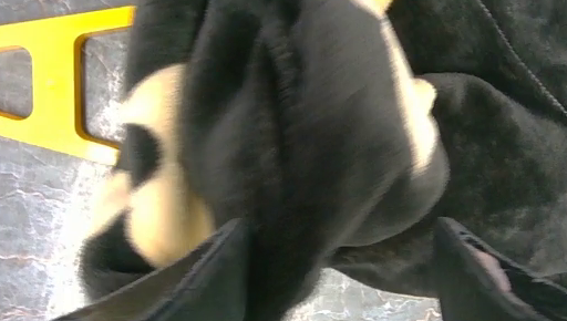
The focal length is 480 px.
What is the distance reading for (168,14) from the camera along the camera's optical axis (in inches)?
7.88

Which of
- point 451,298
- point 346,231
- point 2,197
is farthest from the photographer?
point 2,197

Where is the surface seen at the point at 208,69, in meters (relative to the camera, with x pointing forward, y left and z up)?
(0.176, 0.026, 0.033)

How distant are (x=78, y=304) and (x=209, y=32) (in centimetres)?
18.9

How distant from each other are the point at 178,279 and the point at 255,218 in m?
0.055

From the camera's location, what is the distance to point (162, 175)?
0.583ft

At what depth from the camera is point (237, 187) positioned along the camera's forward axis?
15.8cm

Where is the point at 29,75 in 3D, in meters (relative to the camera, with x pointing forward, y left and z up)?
(0.267, 0.130, 0.044)

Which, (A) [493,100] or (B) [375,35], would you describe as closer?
(B) [375,35]

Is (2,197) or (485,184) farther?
(2,197)

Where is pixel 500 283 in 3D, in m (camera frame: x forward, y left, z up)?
(0.086, -0.041, -0.024)

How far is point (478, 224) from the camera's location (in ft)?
0.797

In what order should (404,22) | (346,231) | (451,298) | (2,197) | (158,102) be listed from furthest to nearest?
(2,197)
(404,22)
(158,102)
(346,231)
(451,298)

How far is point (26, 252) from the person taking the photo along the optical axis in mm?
281

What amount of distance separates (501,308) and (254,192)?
3.62 inches

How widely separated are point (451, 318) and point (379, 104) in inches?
2.65

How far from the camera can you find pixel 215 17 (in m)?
0.183

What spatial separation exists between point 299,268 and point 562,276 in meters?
0.202

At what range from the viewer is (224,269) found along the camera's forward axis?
0.111 meters

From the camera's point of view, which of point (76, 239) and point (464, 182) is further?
point (76, 239)

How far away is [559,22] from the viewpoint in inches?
9.36

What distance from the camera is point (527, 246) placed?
24.7 cm

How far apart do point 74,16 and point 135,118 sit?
101 millimetres
